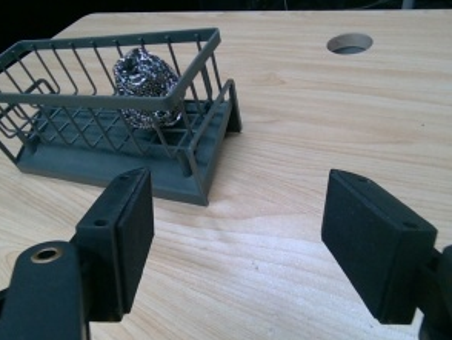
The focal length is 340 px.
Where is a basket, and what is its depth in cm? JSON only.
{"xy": [49, 103], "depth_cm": 24.9}
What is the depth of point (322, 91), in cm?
33.6
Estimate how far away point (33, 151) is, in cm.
34.8
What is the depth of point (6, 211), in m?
0.326
